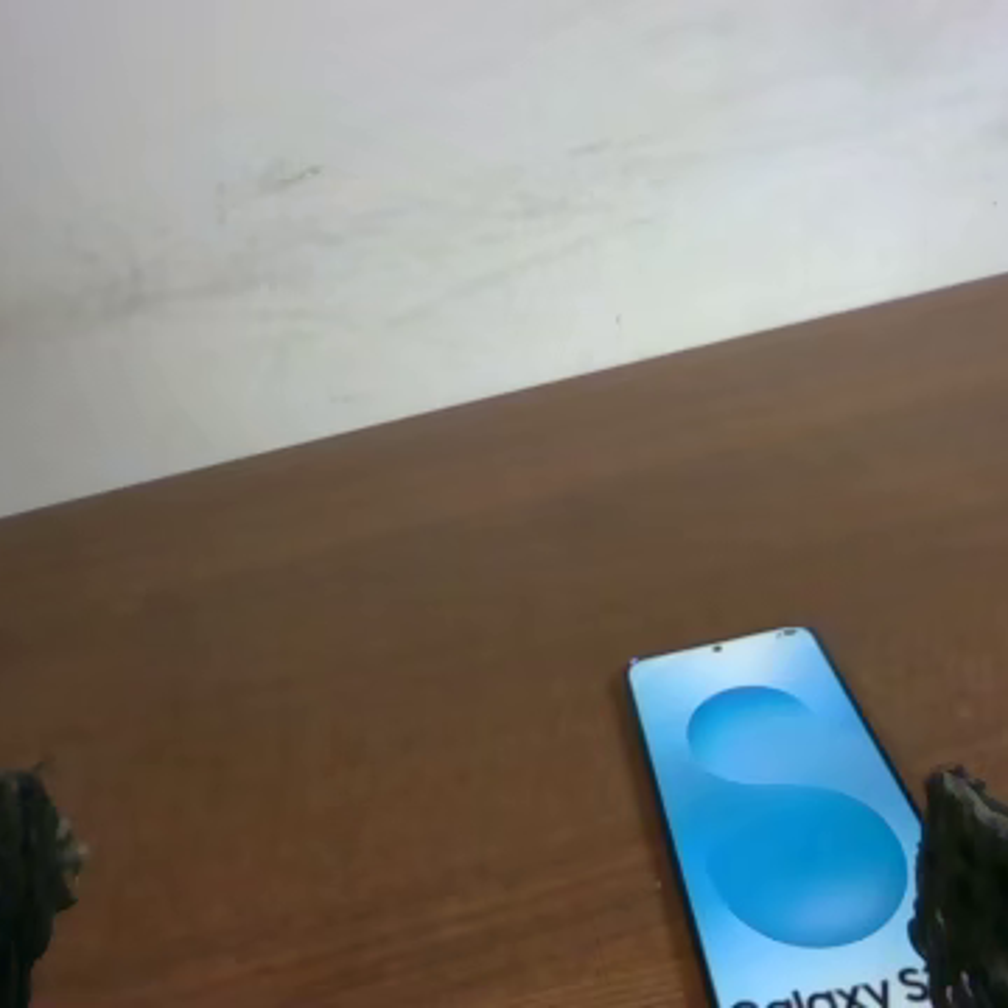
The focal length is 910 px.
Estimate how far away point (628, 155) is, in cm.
56.5
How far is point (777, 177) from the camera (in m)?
0.582
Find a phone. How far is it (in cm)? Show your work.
Pixel: (793, 821)
Endpoints: (676, 858), (909, 797)
Apparent size = √((909 − 676)² + (858 − 797)²) = 241 px
Actual size ≈ 7.4 cm
Distance from the camera = focal length × actual size ÷ apparent size = 910 × 7.4 ÷ 241 = 27.9 cm
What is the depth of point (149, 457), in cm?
62.6
